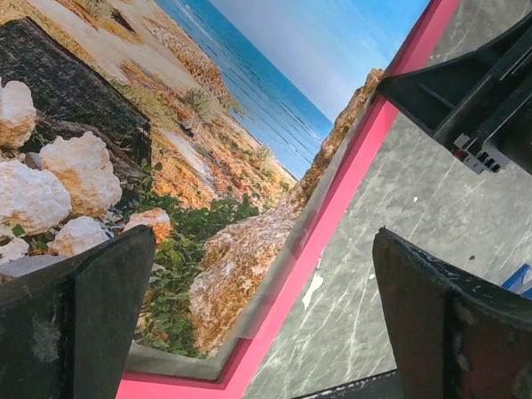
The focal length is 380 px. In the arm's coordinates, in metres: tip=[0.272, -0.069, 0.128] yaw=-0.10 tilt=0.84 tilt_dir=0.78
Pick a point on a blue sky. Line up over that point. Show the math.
Blue sky: at (326, 21)
Going straight down, the gripper lands at: (169, 178)
Error right in the picture ≈ 0.115 m
Error up in the picture ≈ 0.096 m
Picture right, in the arm's axes = (cos(yaw), sin(yaw)) = (cos(-0.10), sin(-0.10)) = (0.995, -0.100)
Picture up, in the arm's axes = (-sin(yaw), cos(yaw)) = (0.100, 0.995)
Move = error right × picture right + error up × picture up = 0.115 × (0.995, -0.100) + 0.096 × (0.100, 0.995) = (0.124, 0.084) m
Goal = tip + move = (0.272, -0.069) + (0.124, 0.084) = (0.396, 0.015) m
Length of the move = √(0.124² + 0.084²) = 0.150 m
Lined up already (within 0.02 m)? 0.150 ≥ 0.02, so no
